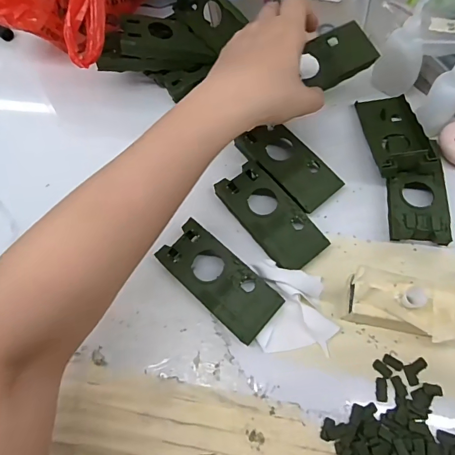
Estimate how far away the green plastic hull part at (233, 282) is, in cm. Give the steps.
Edge pixels: (163, 246), (258, 334)
Physical size ≈ 10.7 cm
Size in the image = sqrt((258 - 163)^2 + (334 - 246)^2) = 129 px
Focal length ≈ 390 px
Distance from the camera = focal length * physical size / size in the image = 390 * 10.7 / 129 = 32.3 cm
